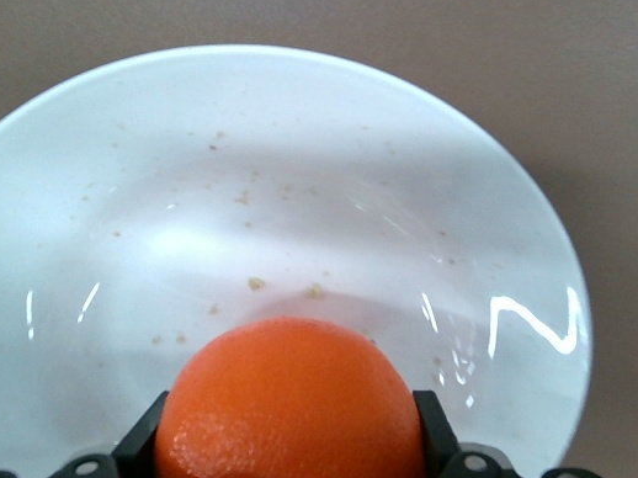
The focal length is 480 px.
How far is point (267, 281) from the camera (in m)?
0.183
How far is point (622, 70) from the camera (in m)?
0.167
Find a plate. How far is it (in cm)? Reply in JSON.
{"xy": [182, 195], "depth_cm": 16.6}
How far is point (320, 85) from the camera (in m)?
0.136
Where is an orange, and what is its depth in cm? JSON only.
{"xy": [290, 420], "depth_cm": 11.0}
